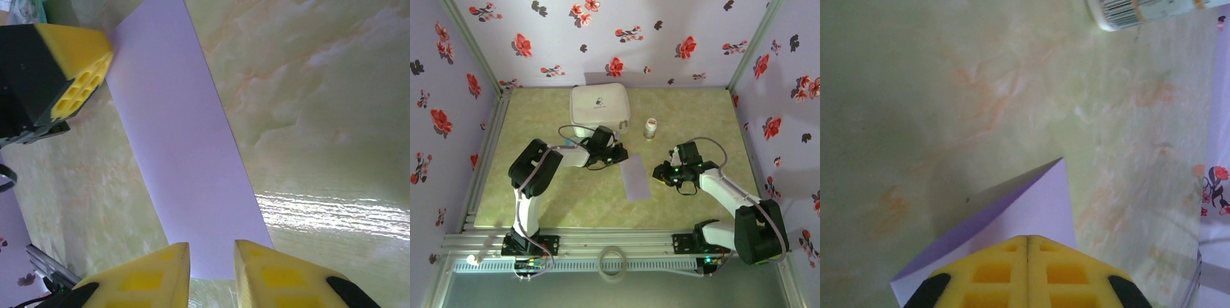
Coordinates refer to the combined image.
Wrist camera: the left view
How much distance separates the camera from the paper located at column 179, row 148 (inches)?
Estimated at 7.1 inches.

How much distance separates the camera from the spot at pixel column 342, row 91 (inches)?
Estimated at 4.2 inches.

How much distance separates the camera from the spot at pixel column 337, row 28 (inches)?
Estimated at 4.0 inches.

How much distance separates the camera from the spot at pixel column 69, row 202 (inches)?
Estimated at 14.4 inches.

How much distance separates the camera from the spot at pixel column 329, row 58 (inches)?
Estimated at 4.2 inches.

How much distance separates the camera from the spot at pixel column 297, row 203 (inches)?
Estimated at 5.3 inches.

